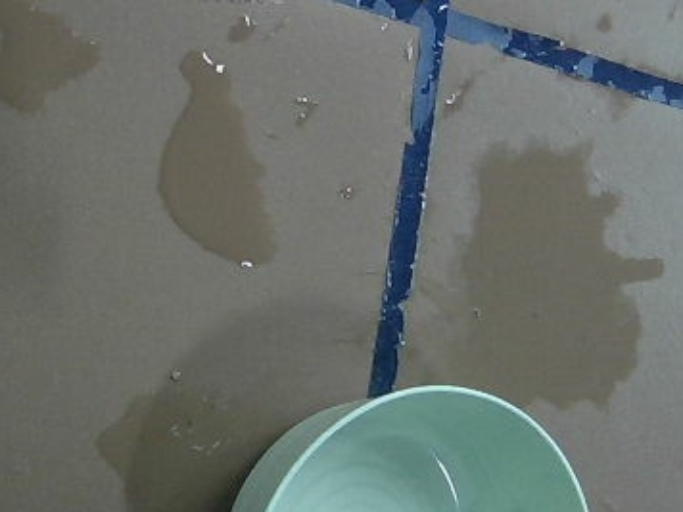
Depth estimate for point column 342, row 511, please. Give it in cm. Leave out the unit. 29.2
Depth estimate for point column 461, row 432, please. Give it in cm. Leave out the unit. 28.8
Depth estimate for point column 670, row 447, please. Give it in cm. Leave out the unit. 36.3
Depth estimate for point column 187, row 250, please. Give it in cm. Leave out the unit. 27.2
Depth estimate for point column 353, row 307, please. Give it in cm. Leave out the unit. 29.9
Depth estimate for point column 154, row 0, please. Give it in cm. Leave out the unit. 26.7
